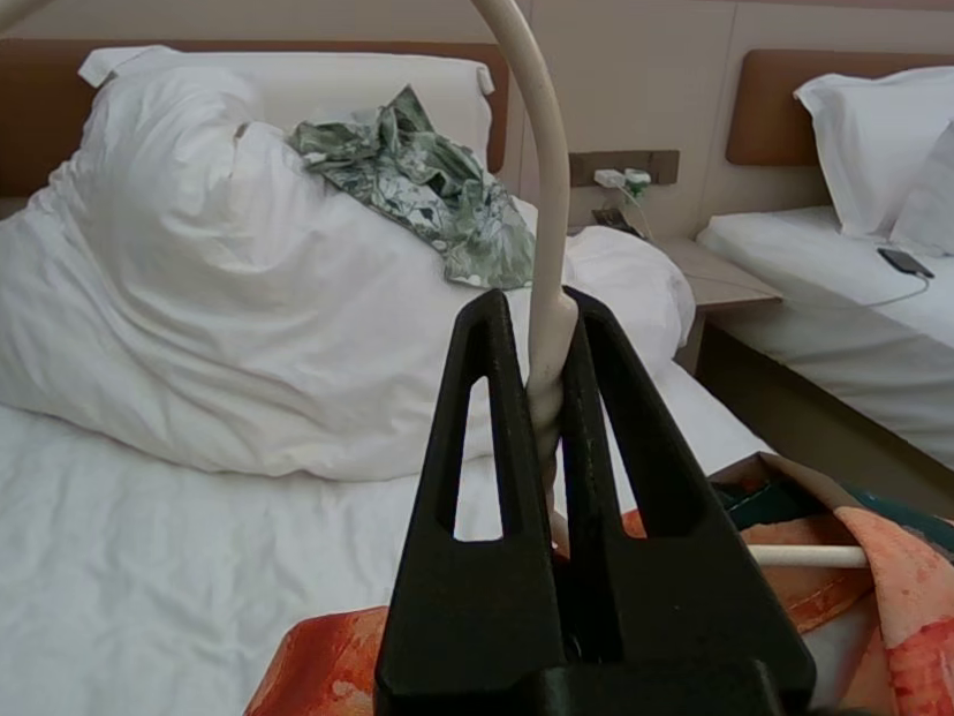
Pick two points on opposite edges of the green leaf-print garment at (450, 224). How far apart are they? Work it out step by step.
Physical size ≈ 32.0 cm
Edges: (351, 120), (511, 289)
Size in pixels = √((511 − 351)² + (289 − 120)²) = 233 px
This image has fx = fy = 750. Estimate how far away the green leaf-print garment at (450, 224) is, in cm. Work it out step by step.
Distance = focal length × physical size / size in pixels = 750 × 32.0 / 233 = 103.0 cm
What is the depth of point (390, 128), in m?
1.01
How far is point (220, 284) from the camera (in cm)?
88.8
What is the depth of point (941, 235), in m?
1.76
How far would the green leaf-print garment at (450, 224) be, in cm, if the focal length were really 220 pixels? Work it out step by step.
Distance = focal length × physical size / size in pixels = 220 × 32.0 / 233 = 30.2 cm
